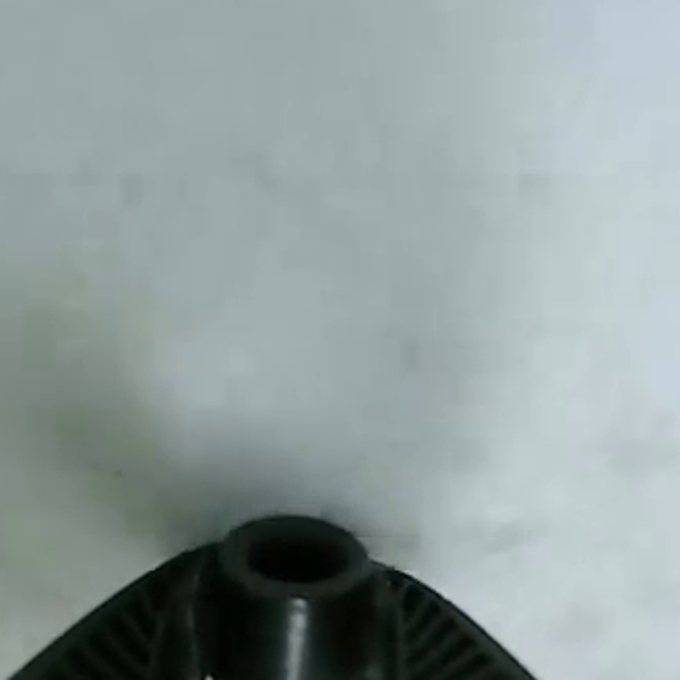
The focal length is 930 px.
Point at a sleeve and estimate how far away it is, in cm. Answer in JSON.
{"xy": [290, 666], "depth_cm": 11.9}
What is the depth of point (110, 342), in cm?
11.8
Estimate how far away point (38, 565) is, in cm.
13.3
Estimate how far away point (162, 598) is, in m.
0.12
